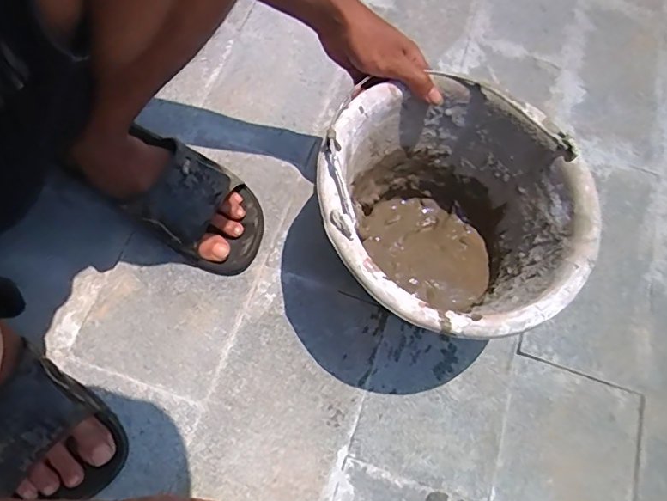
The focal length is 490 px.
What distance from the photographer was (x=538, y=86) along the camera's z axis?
718 millimetres

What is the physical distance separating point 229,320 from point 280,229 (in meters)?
0.121

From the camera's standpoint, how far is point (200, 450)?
48.4cm

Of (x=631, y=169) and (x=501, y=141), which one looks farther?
(x=631, y=169)

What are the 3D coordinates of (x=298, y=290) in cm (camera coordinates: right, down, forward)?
(-3.9, 4.4, 55.2)

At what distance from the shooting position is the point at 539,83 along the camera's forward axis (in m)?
0.719

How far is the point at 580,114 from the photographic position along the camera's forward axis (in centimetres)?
69.8

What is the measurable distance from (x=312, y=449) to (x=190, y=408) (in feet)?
0.426

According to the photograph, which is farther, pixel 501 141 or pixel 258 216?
pixel 258 216

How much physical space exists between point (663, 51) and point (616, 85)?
0.461 ft

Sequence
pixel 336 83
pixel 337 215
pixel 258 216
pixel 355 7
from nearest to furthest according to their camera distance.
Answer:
1. pixel 337 215
2. pixel 355 7
3. pixel 258 216
4. pixel 336 83

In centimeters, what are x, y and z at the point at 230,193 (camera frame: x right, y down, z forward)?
(-11.7, -6.4, 55.9)

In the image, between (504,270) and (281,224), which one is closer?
(504,270)

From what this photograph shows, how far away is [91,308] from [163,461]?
0.576 ft

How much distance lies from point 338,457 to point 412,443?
7.8 centimetres

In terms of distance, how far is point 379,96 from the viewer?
1.544 ft

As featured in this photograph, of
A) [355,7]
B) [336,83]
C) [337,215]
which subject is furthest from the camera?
[336,83]

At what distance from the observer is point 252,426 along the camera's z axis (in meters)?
0.498

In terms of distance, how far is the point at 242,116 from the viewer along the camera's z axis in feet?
2.072

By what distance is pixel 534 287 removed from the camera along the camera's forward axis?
43.7 centimetres

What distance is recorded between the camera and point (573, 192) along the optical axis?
0.455m

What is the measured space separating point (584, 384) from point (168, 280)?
483mm

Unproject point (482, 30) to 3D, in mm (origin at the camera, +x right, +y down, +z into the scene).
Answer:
(227, -335, 745)
